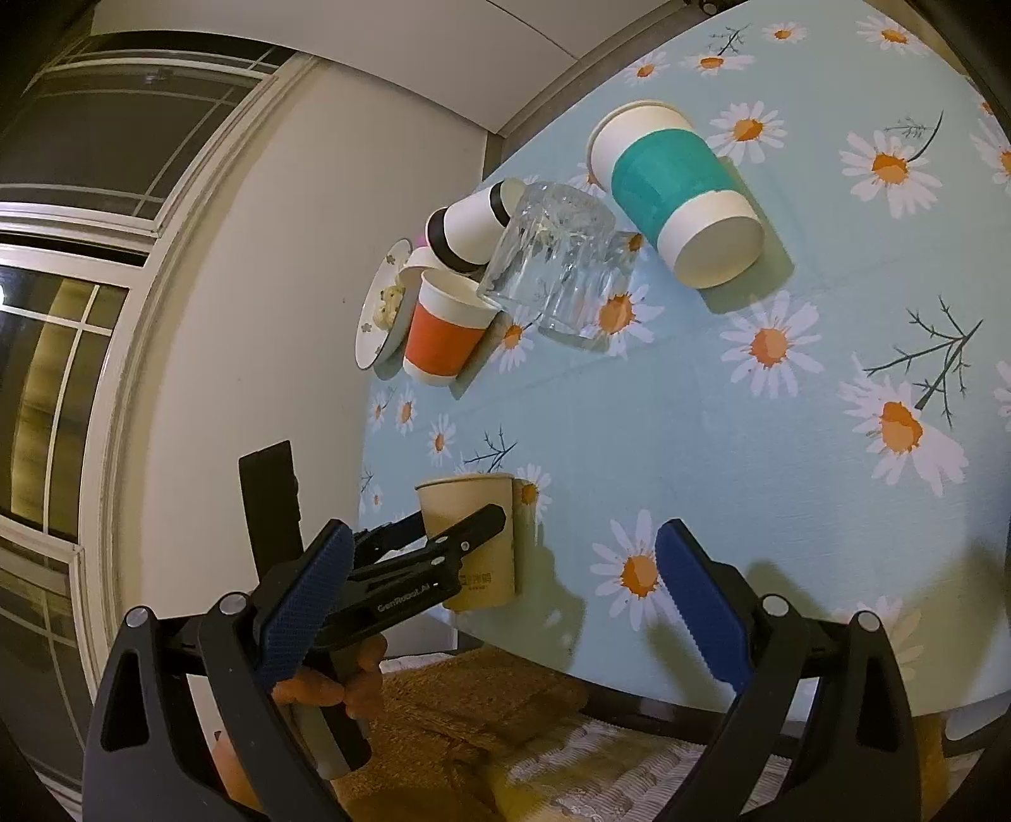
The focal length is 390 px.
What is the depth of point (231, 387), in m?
0.681
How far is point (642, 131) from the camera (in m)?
0.146
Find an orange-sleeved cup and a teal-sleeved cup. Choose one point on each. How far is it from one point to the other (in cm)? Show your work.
Orange-sleeved cup: pixel (454, 318), depth ≈ 31.1 cm
Teal-sleeved cup: pixel (647, 155), depth ≈ 14.7 cm
Gap in the image plane ≈ 11.8 cm
Depth gap = 31.1 - 14.7 = 16.4 cm
Straight-line distance = sqrt(gap in the image plane^2 + depth gap^2) = sqrt(11.8^2 + 16.4^2) = 20.2 cm
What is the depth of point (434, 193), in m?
1.127
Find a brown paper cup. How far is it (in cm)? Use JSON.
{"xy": [447, 501], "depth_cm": 24.7}
